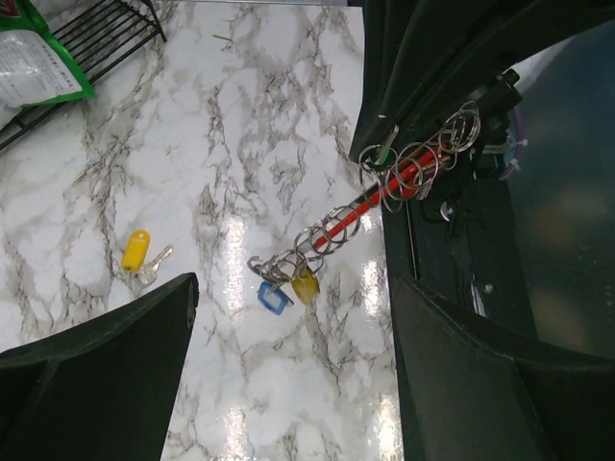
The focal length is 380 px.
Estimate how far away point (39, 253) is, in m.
0.408
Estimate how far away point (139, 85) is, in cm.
48.7
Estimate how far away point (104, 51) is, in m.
0.498
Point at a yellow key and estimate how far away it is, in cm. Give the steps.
Location: (137, 245)
Edges: (129, 271), (143, 230)
Size in the image = sqrt((143 - 129)^2 + (271 - 230)^2) = 43 px
Actual size: about 4.7 cm
Depth = focal length * actual size / size in the image = 380 * 4.7 / 43 = 41.5 cm
